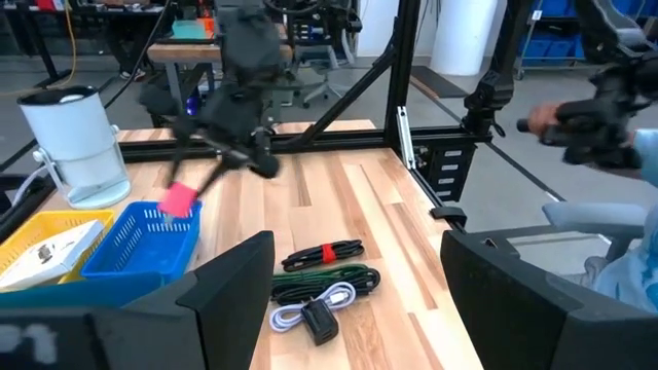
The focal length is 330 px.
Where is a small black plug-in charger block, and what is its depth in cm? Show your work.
Pixel: (321, 322)
Opposite edges: (310, 301), (329, 339)
Apparent span = √((329 - 310)² + (339 - 301)²) = 42 px
Real span ≈ 4.8 cm
Depth = focal length × real span / apparent span = 330 × 4.8 / 42 = 37.7 cm
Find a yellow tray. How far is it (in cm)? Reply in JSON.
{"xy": [48, 222], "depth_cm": 49.3}
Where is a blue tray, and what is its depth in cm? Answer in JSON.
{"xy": [147, 246], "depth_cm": 51.7}
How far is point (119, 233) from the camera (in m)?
0.476
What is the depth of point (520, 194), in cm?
231.0
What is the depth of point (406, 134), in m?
0.777
